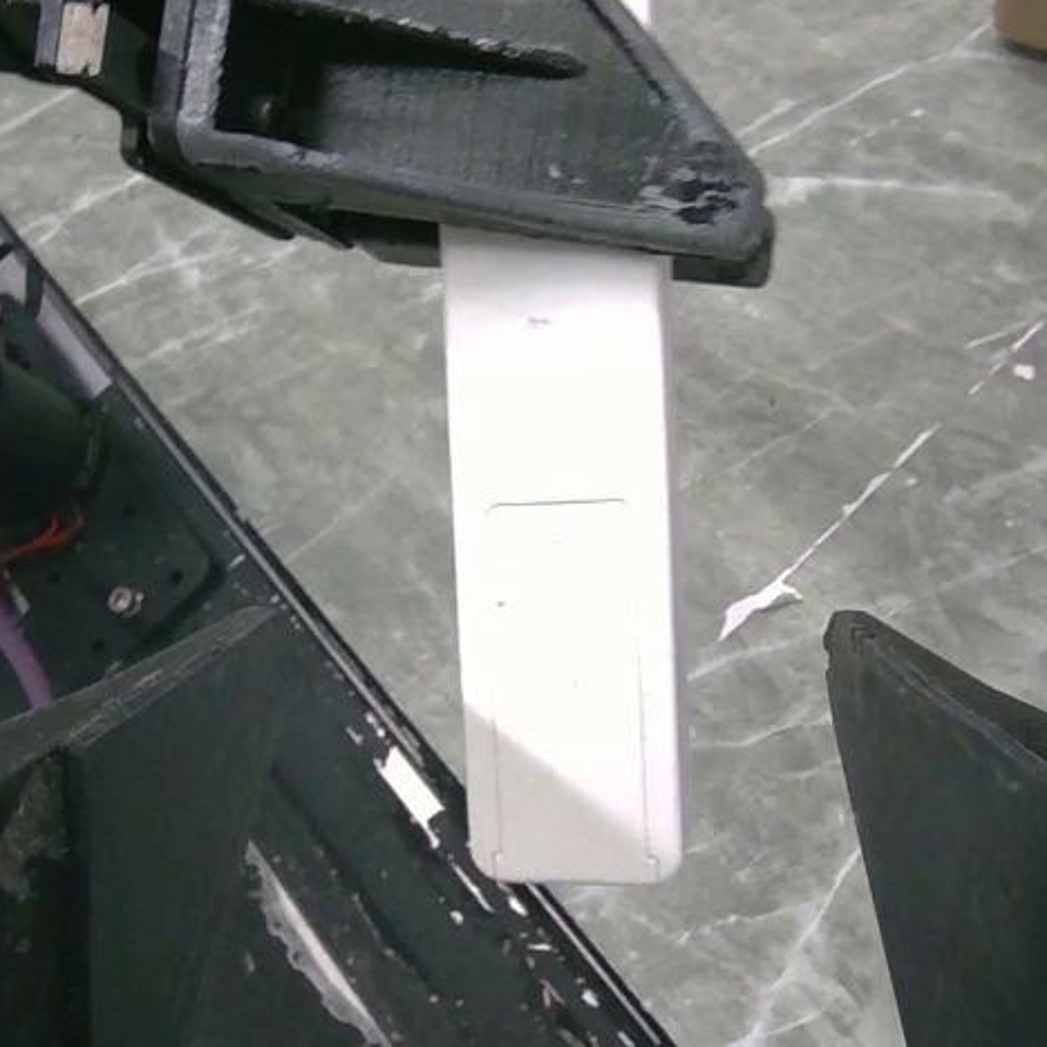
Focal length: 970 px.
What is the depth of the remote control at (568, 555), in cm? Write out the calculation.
Physical span ≈ 3.4 cm
Edge pixels: (454, 559), (673, 553)
Span in the image = √((673 - 454)² + (559 - 553)²) = 219 px
Depth = focal length × physical span / span in the image = 970 × 3.4 / 219 = 15.1 cm
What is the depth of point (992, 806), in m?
0.089
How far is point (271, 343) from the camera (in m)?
0.431
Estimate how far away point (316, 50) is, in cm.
14.3
